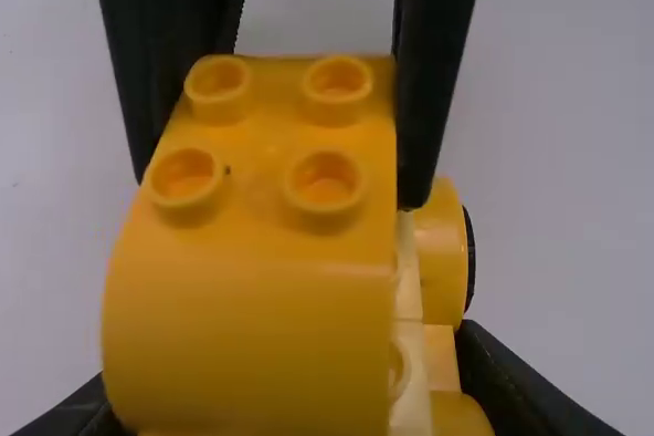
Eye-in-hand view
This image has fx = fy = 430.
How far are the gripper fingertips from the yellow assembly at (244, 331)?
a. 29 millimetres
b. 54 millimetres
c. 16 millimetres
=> b.
